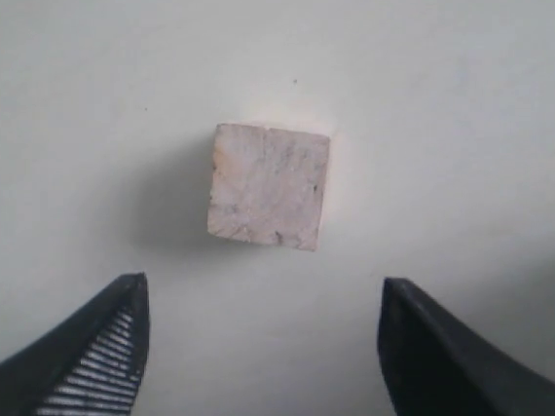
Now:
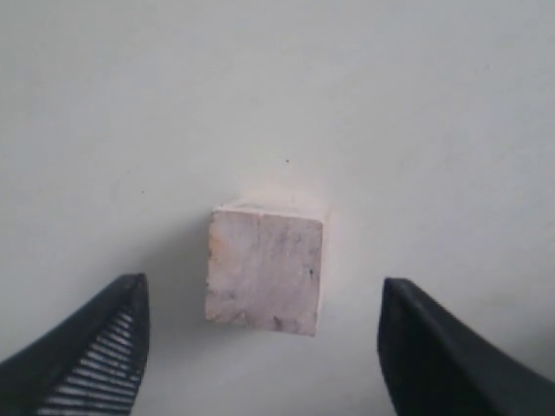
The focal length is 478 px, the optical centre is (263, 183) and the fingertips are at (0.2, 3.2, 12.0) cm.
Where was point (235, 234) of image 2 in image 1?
[240, 147]
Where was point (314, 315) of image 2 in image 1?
[316, 231]
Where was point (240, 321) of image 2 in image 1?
[241, 235]
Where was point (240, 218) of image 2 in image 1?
[246, 132]
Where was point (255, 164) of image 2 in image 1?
[260, 84]
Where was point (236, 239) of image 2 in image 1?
[241, 153]
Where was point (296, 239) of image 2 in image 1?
[302, 154]
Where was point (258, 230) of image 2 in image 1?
[264, 144]
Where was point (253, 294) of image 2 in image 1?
[256, 209]
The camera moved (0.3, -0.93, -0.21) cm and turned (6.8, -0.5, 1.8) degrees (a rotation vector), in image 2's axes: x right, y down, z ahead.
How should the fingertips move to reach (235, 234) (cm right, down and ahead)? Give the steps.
Match in image 1: (240, 147)
Lens distortion: small
With the camera's turn undone = (240, 147) rotated by (-6.8, 0.5, -1.8) degrees = (244, 204)
Shift in y = 204 - 234 = -30 px
Pixels from centre = 204 - 183 = 21 px
Depth = (focal length * move down - pixels from centre * move ahead) / shift = (478 * (-0.93) - 21 * (-0.21)) / (-30) = (-444.54 - (-4.41)) / (-30) = -440.13 / (-30) = 14.7 cm
Right of the camera = (x - centre x) * depth / focal length = (235 - 263) * 14.7 / 478 = -0.9 cm
Down from the camera = (y - centre y) * depth / focal length = (234 - 183) * 14.7 / 478 = 1.6 cm
From the fingertips = (right, down, depth) - fingertips = (-0.9, 1.6, 14.7) - (0.2, 3.2, 12.0) = (-1.1, -1.6, 2.7) cm
Between the fingers? no
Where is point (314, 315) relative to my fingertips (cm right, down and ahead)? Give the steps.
Match in image 1: (316, 231)
Lens distortion: small
With the camera's turn undone = (316, 231) rotated by (-6.8, 0.5, -1.8) degrees = (324, 288)
Shift in y = 288 - 315 = -27 px
Pixels from centre = 288 - 183 = 105 px
Depth = (focal length * move down - pixels from centre * move ahead) / shift = (478 * (-0.93) - 105 * (-0.21)) / (-27) = (-444.54 - (-22.05)) / (-27) = -422.49 / (-27) = 15.6 cm
Right of the camera = (x - centre x) * depth / focal length = (314 - 263) * 15.6 / 478 = 1.7 cm
Down from the camera = (y - centre y) * depth / focal length = (315 - 183) * 15.6 / 478 = 4.3 cm
From the fingertips = (right, down, depth) - fingertips = (1.7, 4.3, 15.6) - (0.2, 3.2, 12.0) = (1.5, 1.1, 3.6) cm
Between the fingers? no
